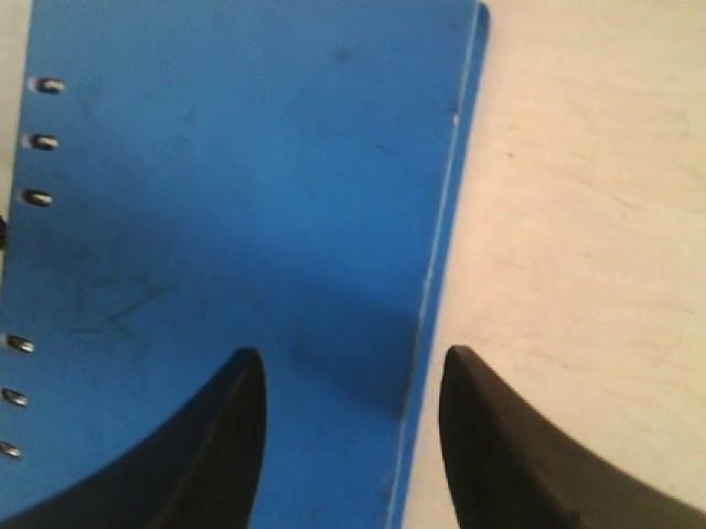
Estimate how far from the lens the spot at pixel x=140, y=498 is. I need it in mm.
65 millimeters
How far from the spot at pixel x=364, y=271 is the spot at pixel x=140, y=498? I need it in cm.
8.5 centimeters
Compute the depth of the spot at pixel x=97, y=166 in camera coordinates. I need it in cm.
17.3 centimeters
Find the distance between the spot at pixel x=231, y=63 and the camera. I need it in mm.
156 millimeters
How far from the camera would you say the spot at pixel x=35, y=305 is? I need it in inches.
7.2 inches
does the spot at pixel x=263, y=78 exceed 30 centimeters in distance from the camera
Nope
